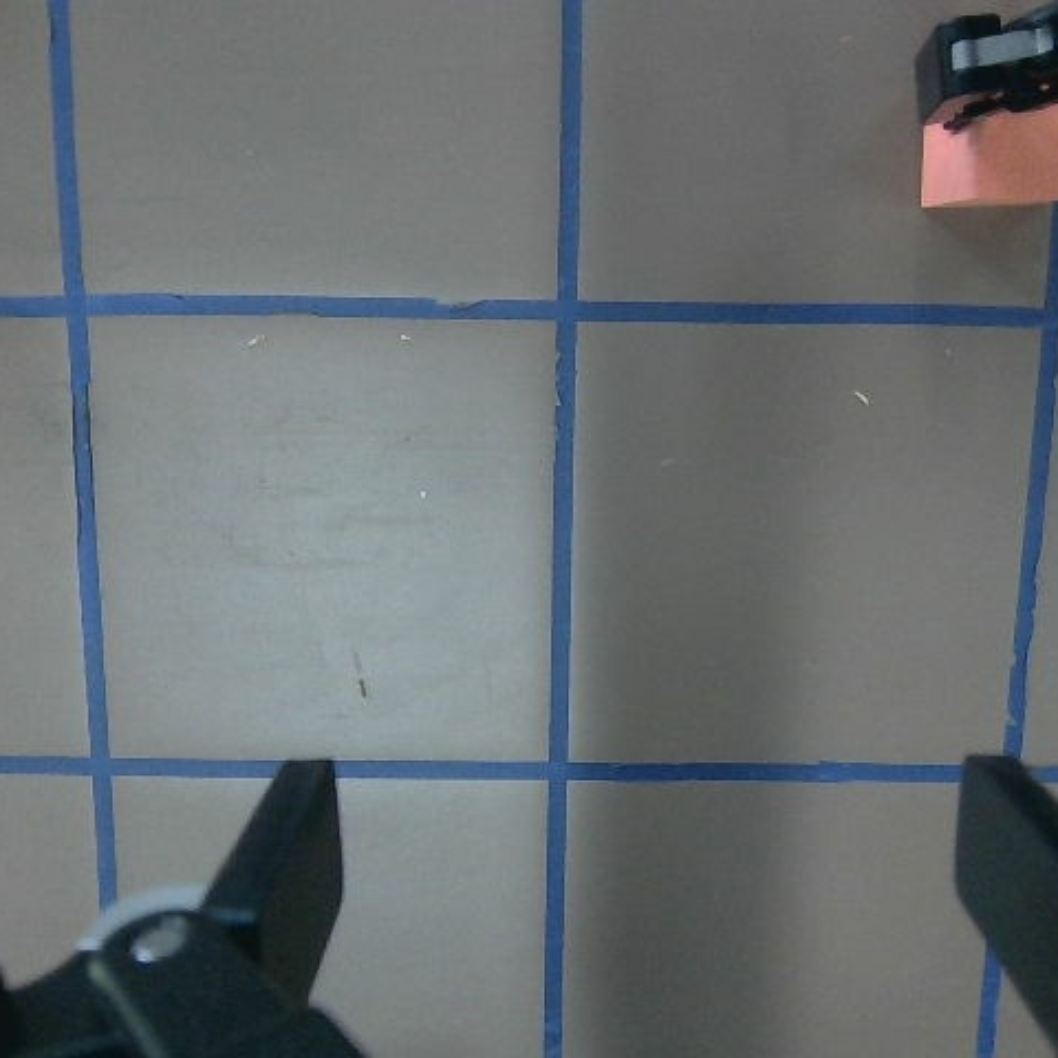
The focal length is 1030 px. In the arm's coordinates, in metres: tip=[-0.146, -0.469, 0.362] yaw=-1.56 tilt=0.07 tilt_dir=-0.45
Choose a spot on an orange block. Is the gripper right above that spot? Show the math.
Orange block: pixel (1043, 155)
Going straight down, the gripper lands at: (590, 501)
Error right in the image: about 0.193 m
Error up in the image: about 0.152 m
Image right, in the arm's axes = (cos(yaw), sin(yaw)) = (cos(-1.56), sin(-1.56)) = (0.011, -1.000)
Image up, in the arm's axes = (-sin(yaw), cos(yaw)) = (1.000, 0.011)
Move = error right * image right + error up * image up = 0.193 * (0.011, -1.000) + 0.152 * (1.000, 0.011) = (0.154, -0.191) m
Goal = tip + move = (-0.146, -0.469) + (0.154, -0.191) = (0.008, -0.660) m
Length of the move = sqrt(0.154^2 + (-0.191)^2) = 0.245 m
Lined up (within 0.02 m)? 0.245 >= 0.02, so no
